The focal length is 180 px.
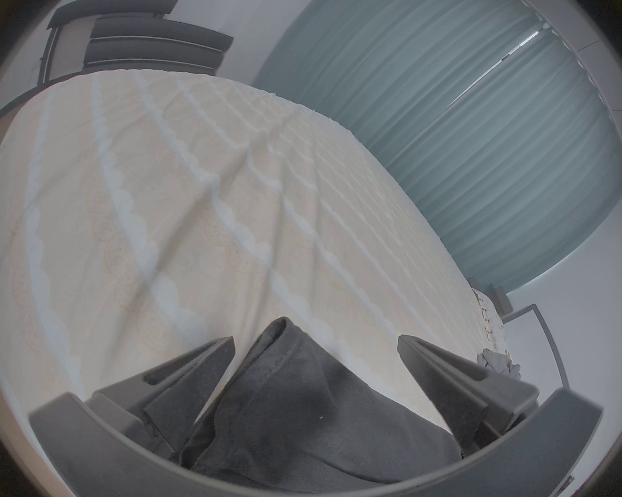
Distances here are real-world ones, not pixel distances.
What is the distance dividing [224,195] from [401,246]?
0.368 meters

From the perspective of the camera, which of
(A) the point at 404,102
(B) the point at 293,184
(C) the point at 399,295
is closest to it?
(B) the point at 293,184

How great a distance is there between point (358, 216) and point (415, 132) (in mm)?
1320

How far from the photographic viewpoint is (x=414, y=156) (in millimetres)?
1157

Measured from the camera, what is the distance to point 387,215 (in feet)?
1.430

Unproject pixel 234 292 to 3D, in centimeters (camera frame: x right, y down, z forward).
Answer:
(-5.3, 3.1, 11.7)

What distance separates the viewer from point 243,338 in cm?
10.4

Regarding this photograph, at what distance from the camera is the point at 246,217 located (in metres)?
0.156

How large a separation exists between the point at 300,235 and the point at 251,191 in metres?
0.069

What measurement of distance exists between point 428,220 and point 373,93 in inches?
43.91

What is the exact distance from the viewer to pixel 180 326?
85 mm

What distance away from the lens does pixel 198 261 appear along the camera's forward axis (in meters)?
0.112

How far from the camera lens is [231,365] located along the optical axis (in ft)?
0.296

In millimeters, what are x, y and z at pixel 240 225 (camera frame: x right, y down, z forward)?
(-61, -20, 148)

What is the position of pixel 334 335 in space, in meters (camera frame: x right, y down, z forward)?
(0.020, 0.077, 0.147)

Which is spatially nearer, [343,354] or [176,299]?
[176,299]

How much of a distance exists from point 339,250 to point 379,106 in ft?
4.937

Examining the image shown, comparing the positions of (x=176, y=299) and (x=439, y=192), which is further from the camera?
(x=439, y=192)

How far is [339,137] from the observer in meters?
0.661

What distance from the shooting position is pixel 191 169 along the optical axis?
0.144 meters

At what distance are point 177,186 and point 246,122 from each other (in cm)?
20.2

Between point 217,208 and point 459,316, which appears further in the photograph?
point 459,316

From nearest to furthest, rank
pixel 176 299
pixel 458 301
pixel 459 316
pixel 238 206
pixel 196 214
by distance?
pixel 176 299
pixel 196 214
pixel 238 206
pixel 459 316
pixel 458 301
